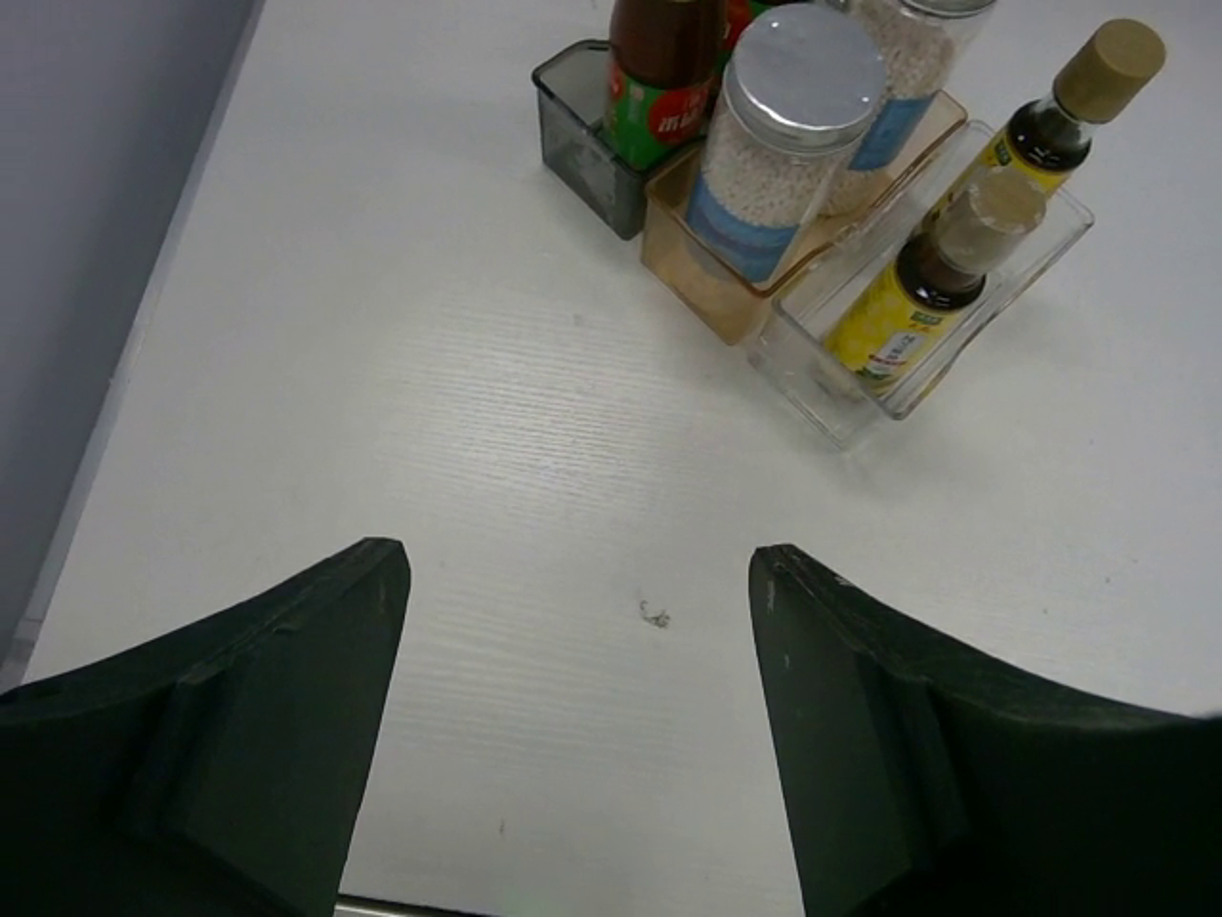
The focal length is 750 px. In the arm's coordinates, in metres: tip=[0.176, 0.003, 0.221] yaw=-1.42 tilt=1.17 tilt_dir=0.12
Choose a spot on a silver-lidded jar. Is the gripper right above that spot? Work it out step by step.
Silver-lidded jar: pixel (804, 85)
Where the gripper would land: (560, 633)
Gap right in the image: about 0.080 m
Gap up in the image: about 0.177 m
Image right, in the arm's axes = (cos(yaw), sin(yaw)) = (cos(-1.42), sin(-1.42)) = (0.150, -0.989)
Image up, in the arm's axes = (-sin(yaw), cos(yaw)) = (0.989, 0.150)
Move = gap right * image right + gap up * image up = 0.080 * (0.150, -0.989) + 0.177 * (0.989, 0.150) = (0.187, -0.053) m
Goal = tip + move = (0.176, 0.003) + (0.187, -0.053) = (0.363, -0.050) m
Distance to move = sqrt(0.187^2 + (-0.053)^2) = 0.194 m
Lined up (within 0.02 m)? 0.194 >= 0.02, so no
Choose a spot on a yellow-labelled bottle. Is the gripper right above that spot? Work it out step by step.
Yellow-labelled bottle: pixel (936, 277)
Where the gripper would land: (560, 633)
Gap right in the image: about 0.139 m
Gap up in the image: about 0.125 m
Image right, in the arm's axes = (cos(yaw), sin(yaw)) = (cos(-1.42), sin(-1.42)) = (0.150, -0.989)
Image up, in the arm's axes = (-sin(yaw), cos(yaw)) = (0.989, 0.150)
Move = gap right * image right + gap up * image up = 0.139 * (0.150, -0.989) + 0.125 * (0.989, 0.150) = (0.144, -0.119) m
Goal = tip + move = (0.176, 0.003) + (0.144, -0.119) = (0.320, -0.116) m
Distance to move = sqrt(0.144^2 + (-0.119)^2) = 0.187 m
Lined up (within 0.02 m)? 0.187 >= 0.02, so no
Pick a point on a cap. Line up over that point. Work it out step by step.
Cap: pixel (1121, 56)
Where the gripper would land: (560, 633)
Gap right in the image: about 0.201 m
Gap up in the image: about 0.200 m
Image right, in the arm's axes = (cos(yaw), sin(yaw)) = (cos(-1.42), sin(-1.42)) = (0.150, -0.989)
Image up, in the arm's axes = (-sin(yaw), cos(yaw)) = (0.989, 0.150)
Move = gap right * image right + gap up * image up = 0.201 * (0.150, -0.989) + 0.200 * (0.989, 0.150) = (0.228, -0.169) m
Goal = tip + move = (0.176, 0.003) + (0.228, -0.169) = (0.404, -0.166) m
Distance to move = sqrt(0.228^2 + (-0.169)^2) = 0.284 m
Lined up to begin with (within 0.02 m)? 0.284 >= 0.02, so no
